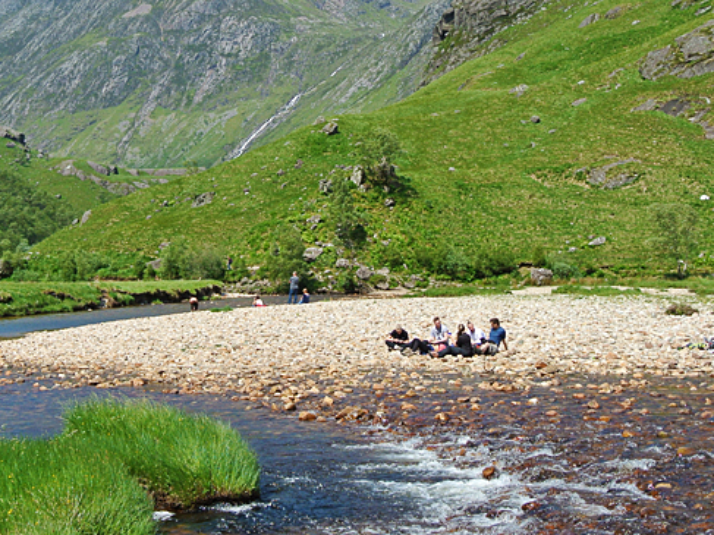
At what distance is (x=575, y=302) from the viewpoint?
39287 mm

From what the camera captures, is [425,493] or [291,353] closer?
[425,493]

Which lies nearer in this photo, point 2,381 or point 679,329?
point 2,381

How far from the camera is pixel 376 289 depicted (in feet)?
201

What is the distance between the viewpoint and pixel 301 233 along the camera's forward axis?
228 feet

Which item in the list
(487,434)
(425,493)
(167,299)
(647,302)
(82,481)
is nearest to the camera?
(82,481)

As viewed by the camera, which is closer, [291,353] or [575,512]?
[575,512]

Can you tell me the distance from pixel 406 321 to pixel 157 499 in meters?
24.3

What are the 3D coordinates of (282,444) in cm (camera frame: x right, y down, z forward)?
(-192, 454, 1497)

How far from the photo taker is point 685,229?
5068 centimetres

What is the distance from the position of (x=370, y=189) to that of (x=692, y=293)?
41.7 meters

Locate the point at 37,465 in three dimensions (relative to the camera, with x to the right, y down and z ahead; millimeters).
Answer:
(-5683, 3508, 10407)

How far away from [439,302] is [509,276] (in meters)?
17.4

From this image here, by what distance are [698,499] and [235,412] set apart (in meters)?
12.3

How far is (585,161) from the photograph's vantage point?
75358 millimetres

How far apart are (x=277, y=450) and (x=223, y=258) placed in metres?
58.6

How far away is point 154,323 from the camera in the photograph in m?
39.5

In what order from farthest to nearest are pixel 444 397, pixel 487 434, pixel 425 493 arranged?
pixel 444 397, pixel 487 434, pixel 425 493

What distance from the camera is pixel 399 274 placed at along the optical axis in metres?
62.9

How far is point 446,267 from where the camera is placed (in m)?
62.3

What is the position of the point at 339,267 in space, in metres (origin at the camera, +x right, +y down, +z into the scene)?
(-1.95, -0.04, 63.60)

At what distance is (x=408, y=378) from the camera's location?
21.7 meters

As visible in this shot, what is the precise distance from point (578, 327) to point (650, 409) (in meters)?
13.8
